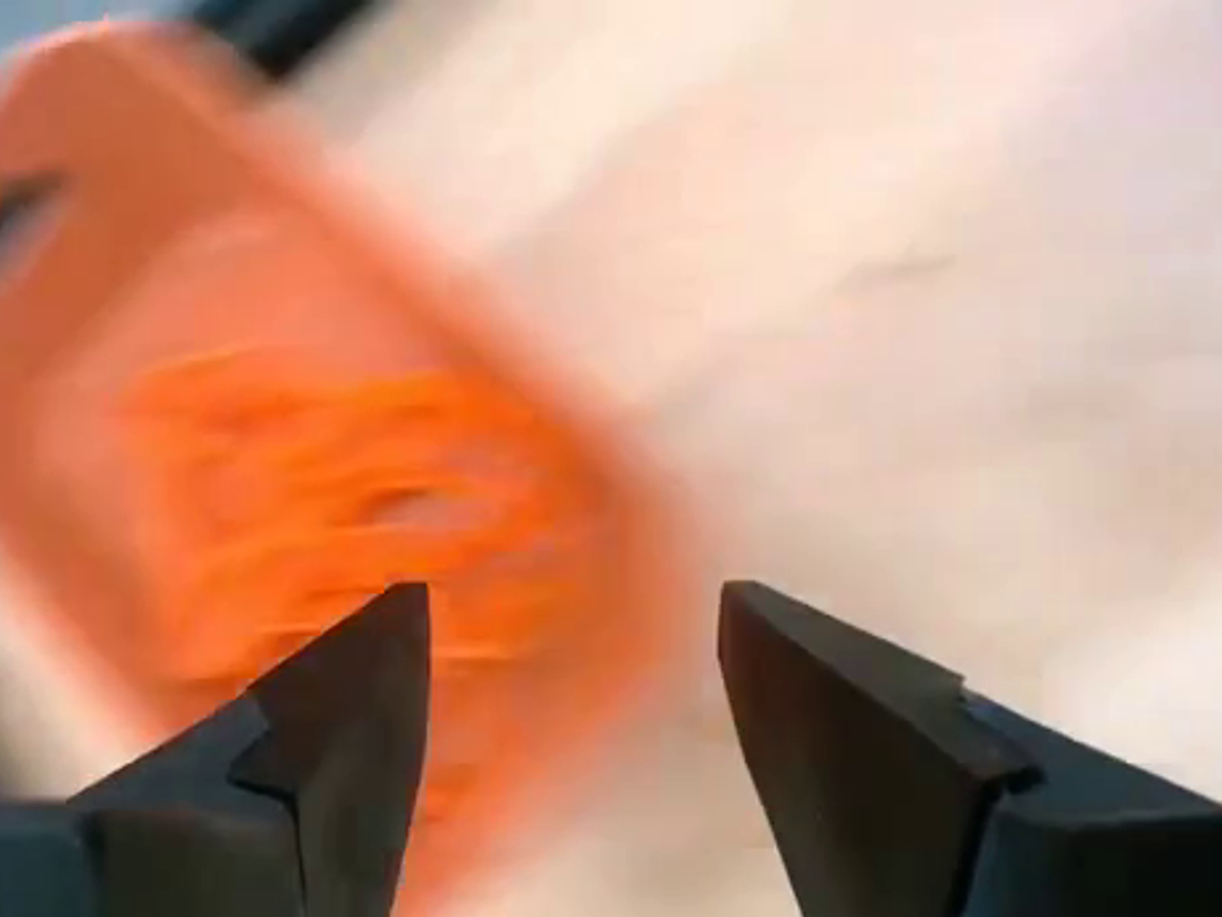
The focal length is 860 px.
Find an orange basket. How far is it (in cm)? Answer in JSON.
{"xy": [152, 367], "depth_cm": 20.0}
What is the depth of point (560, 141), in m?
0.188
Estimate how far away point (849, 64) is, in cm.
17.7
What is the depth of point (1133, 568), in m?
0.160
